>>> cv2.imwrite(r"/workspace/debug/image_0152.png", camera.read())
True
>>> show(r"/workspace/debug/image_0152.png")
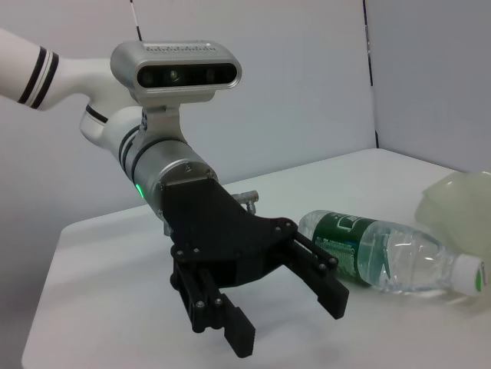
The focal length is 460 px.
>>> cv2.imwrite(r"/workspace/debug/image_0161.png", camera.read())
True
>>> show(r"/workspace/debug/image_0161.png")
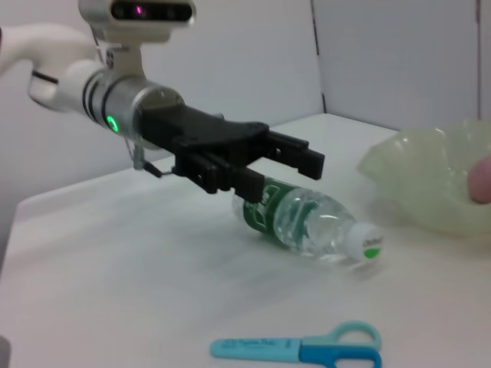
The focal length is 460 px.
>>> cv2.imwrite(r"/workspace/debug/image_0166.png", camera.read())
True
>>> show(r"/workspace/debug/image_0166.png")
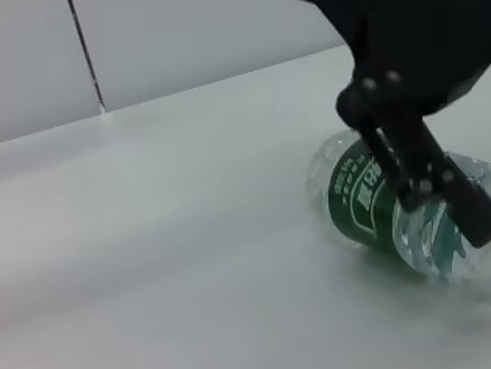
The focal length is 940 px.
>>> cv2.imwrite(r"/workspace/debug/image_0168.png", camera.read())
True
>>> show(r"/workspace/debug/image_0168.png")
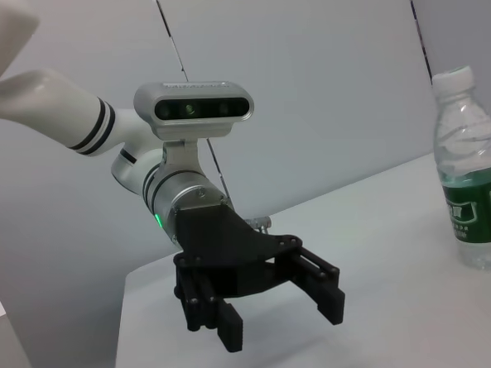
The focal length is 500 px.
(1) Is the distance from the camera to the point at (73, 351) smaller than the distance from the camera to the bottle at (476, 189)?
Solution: no
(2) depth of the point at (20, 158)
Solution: approx. 76.7 centimeters
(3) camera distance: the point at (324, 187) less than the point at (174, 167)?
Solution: no
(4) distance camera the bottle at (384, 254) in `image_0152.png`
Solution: approx. 39.8 centimeters
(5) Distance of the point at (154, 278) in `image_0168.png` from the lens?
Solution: approx. 73.4 centimeters
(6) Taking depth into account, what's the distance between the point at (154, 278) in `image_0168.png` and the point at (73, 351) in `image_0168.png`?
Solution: approx. 22.3 centimeters
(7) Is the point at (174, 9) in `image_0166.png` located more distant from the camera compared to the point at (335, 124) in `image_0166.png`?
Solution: yes
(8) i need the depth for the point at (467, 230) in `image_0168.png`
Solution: approx. 44.3 centimeters
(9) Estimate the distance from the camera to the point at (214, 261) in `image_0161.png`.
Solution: approx. 47.8 centimeters
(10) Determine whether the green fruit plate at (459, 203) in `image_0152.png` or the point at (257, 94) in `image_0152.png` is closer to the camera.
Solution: the green fruit plate at (459, 203) in `image_0152.png`
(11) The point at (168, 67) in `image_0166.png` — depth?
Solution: approx. 87.5 centimeters
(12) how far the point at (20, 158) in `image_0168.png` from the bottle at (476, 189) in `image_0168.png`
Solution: approx. 63.7 centimeters
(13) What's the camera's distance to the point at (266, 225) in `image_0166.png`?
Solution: approx. 56.4 centimeters
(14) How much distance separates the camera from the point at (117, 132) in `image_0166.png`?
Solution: approx. 79.5 centimeters
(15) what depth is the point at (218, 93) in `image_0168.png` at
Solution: approx. 40.5 centimeters
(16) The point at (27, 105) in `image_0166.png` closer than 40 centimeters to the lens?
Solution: no
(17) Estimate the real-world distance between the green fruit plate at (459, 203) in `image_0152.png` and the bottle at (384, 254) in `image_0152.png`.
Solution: approx. 14.3 centimeters
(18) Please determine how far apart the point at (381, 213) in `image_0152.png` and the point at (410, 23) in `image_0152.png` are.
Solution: approx. 32.6 centimeters
